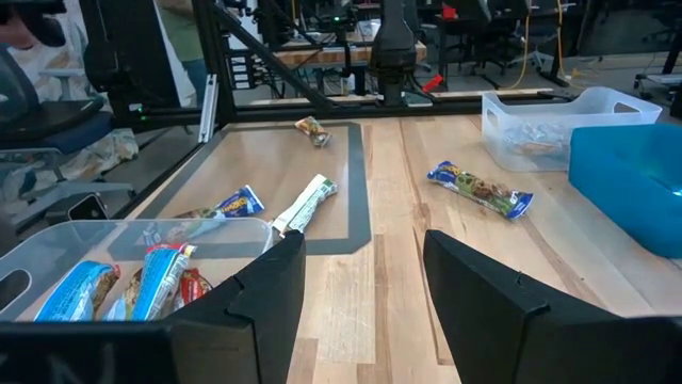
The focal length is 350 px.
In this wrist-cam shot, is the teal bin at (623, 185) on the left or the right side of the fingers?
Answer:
right
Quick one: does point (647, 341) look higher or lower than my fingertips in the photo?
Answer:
lower
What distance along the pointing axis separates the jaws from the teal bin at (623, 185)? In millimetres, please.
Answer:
236mm
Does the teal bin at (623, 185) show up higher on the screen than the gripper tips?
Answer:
yes
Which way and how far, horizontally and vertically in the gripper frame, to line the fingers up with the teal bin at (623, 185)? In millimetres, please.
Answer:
right: 281mm, down: 62mm
